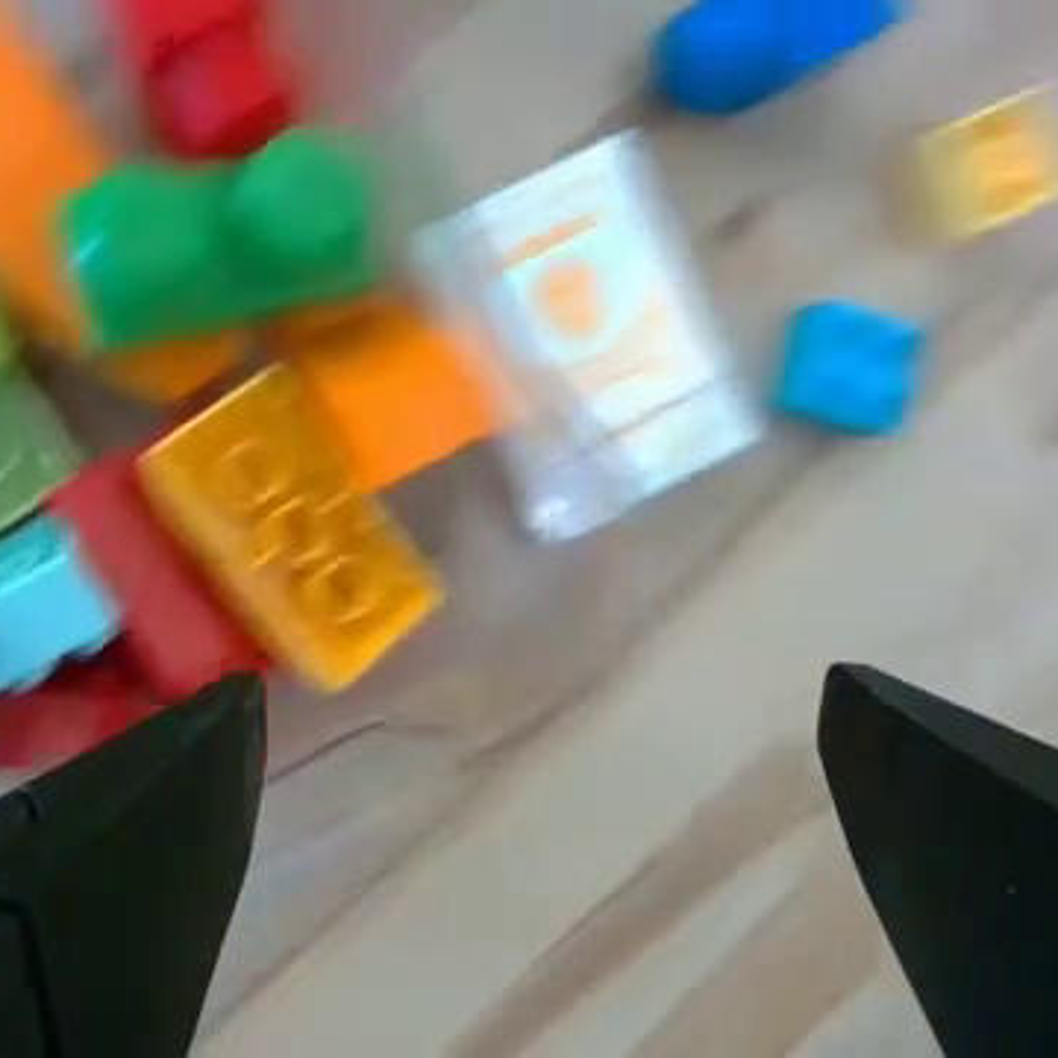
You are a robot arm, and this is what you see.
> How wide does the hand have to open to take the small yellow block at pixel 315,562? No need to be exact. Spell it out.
thirty-five millimetres
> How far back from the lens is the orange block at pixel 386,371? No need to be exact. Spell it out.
two hundred eight millimetres
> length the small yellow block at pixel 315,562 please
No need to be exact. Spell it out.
sixty-four millimetres
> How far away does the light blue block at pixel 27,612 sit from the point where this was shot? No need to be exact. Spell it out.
one hundred ninety-nine millimetres
